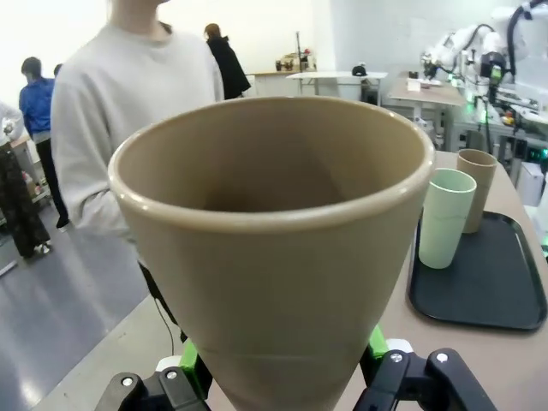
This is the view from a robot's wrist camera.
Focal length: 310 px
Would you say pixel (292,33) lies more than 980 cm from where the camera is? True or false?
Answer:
false
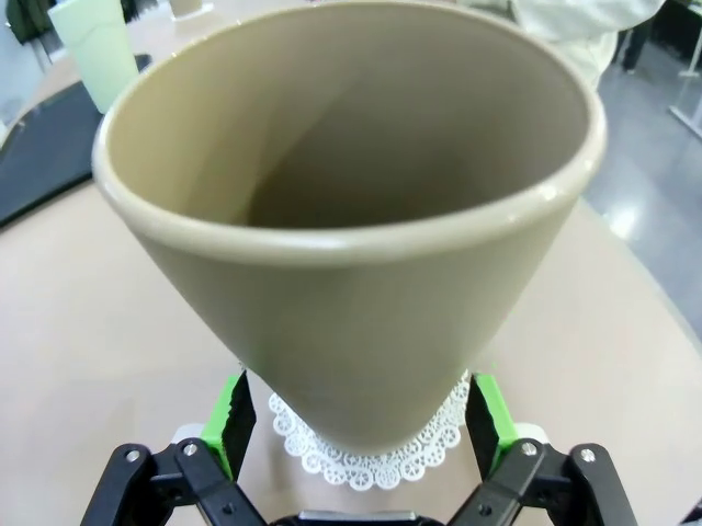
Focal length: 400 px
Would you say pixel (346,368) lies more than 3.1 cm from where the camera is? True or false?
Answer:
true
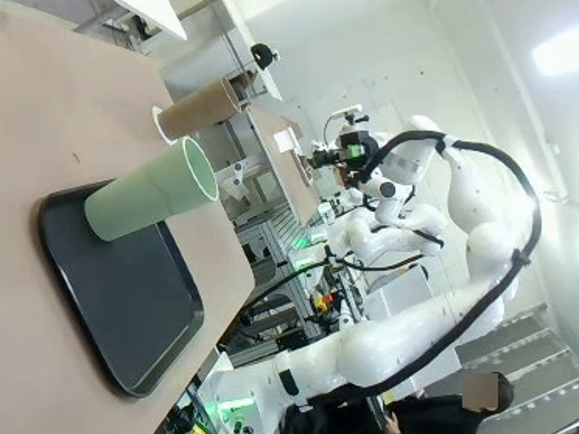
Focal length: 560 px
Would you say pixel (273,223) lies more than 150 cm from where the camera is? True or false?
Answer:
true
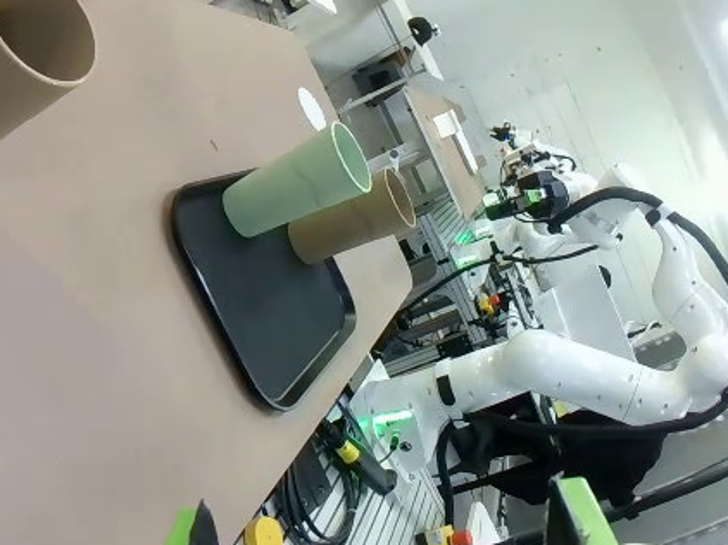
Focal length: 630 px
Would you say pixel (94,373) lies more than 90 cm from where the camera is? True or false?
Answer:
false
